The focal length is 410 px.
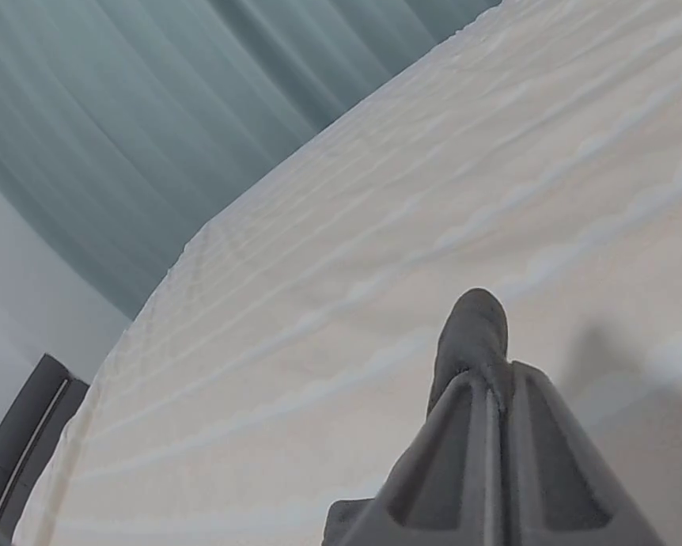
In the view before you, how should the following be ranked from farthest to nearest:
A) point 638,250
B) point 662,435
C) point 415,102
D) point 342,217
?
1. point 415,102
2. point 342,217
3. point 638,250
4. point 662,435

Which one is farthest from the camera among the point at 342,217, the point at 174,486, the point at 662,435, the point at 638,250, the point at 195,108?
the point at 195,108

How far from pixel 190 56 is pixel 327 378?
138.2 cm

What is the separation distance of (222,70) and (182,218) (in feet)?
2.311

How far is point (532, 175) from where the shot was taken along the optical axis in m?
0.237

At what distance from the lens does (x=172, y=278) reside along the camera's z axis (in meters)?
1.097

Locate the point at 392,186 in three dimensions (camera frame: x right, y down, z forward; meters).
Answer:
(0.049, -0.085, 0.408)

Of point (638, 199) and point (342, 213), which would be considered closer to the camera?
point (638, 199)

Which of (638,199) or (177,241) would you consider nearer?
(638,199)

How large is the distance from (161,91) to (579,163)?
156.1 cm

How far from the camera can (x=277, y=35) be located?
1.184 meters

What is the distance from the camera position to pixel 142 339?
2.874ft

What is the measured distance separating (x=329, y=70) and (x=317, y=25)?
0.485 ft

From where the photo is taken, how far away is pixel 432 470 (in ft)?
0.226

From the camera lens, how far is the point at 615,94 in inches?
8.38

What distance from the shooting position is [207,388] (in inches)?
16.60

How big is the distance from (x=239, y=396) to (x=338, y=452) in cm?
15.7

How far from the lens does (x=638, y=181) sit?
16.2 centimetres

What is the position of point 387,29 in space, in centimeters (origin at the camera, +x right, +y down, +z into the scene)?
(10.3, -71.4, 109.2)

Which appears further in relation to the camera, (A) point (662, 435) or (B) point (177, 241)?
(B) point (177, 241)

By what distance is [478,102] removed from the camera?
0.392m

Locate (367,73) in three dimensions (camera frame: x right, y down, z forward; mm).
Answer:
(57, -612, 1202)

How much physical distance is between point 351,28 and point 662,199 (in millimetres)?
1202
